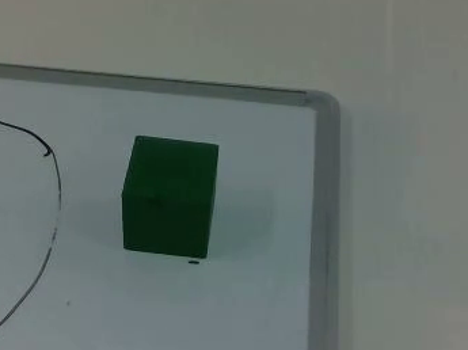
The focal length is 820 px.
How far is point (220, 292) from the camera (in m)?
0.464
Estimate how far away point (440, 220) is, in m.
0.506
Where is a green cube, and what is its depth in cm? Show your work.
Position in the image: (168, 193)
Edge pixels: (162, 252), (174, 140)
Size in pixels = √((174 - 162)² + (252 - 140)²) = 113 px
Physical size ≈ 6.5 cm
Distance from the camera = focal length × physical size / size in pixels = 820 × 6.5 / 113 = 47.2 cm
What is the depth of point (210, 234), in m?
0.493
